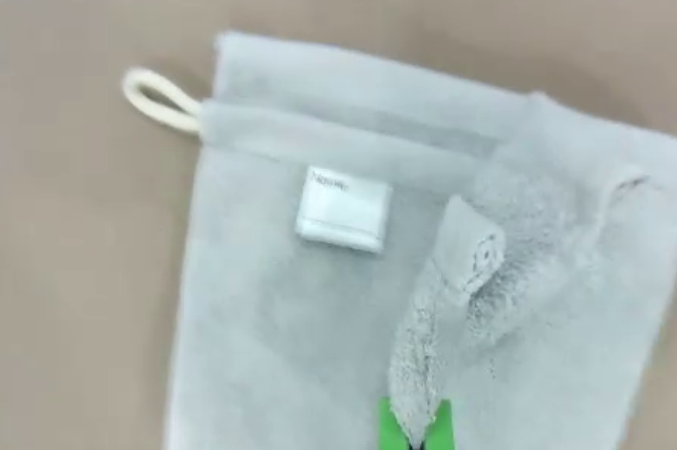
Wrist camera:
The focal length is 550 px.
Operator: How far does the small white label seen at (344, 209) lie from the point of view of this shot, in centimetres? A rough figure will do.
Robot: That's 20 centimetres.
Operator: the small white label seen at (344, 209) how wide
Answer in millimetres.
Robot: Best guess: 33 millimetres.
